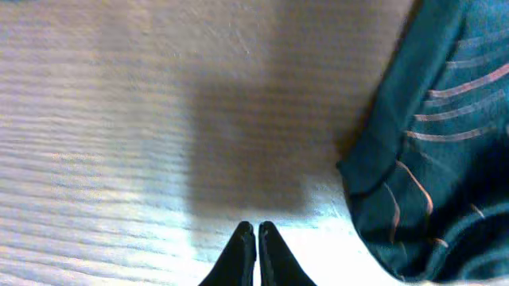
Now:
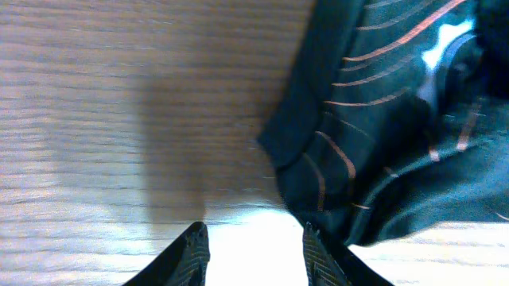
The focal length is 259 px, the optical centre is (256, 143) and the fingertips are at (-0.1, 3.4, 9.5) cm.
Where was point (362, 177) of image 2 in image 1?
[440, 212]
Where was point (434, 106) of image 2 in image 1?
out of view
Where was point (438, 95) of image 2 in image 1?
out of view
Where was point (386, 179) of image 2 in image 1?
[471, 218]
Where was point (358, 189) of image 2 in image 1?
[436, 224]
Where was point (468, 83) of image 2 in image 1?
out of view
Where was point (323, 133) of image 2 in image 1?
[402, 163]
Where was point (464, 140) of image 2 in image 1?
out of view
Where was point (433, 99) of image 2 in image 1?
out of view
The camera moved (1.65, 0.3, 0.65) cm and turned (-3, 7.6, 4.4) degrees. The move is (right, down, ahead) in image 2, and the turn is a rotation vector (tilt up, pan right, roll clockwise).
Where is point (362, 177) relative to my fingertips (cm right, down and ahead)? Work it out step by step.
In image 1: (440, 212)
Lens distortion: small
With the camera's turn undone = (440, 212) rotated by (3, -7.6, -4.4) degrees = (395, 181)
Disparity in x = 395 − 362 = 33 px
Pixels from centre = 395 − 256 = 139 px
Depth = (focal length × move right − pixels from centre × move ahead) / disparity = (259 × 1.65 − 139 × 0.65) / 33 = (427.35 − 90.35) / 33 = 337 / 33 = 10.2 cm
Right of the camera = (x − centre x) × depth / focal length = (362 − 256) × 10.2 / 259 = 4.2 cm
Down from the camera = (y − centre y) × depth / focal length = (177 − 143) × 10.2 / 259 = 1.3 cm
Offset = (right, down, depth) − fingertips = (4.2, 1.3, 10.2) − (-0.1, 3.4, 9.5) = (4.3, -2.1, 0.7) cm
Between the fingers? no
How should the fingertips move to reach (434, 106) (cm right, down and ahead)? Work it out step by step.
In image 1: out of view, so can't triangulate
Depth by eye ≈ 9.7 cm
Right of the camera = (x − centre x) × depth / focal length = (434 − 256) × 9.7 / 259 = 6.7 cm
Down from the camera = (y − centre y) × depth / focal length = (106 − 143) × 9.7 / 259 = -1.4 cm
Offset = (right, down, depth) − fingertips = (6.7, -1.4, 9.7) − (-0.1, 3.4, 9.5) = (6.8, -4.8, 0.2) cm
Between the fingers? no
